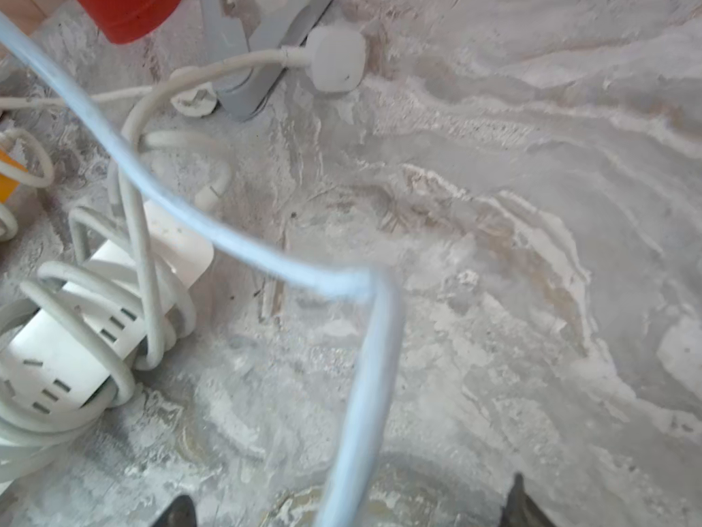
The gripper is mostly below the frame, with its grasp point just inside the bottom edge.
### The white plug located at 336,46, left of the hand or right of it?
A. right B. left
B. left

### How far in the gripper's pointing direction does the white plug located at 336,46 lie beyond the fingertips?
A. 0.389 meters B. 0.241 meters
B. 0.241 meters

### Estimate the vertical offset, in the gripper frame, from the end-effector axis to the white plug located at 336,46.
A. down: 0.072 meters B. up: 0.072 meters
B. up: 0.072 meters

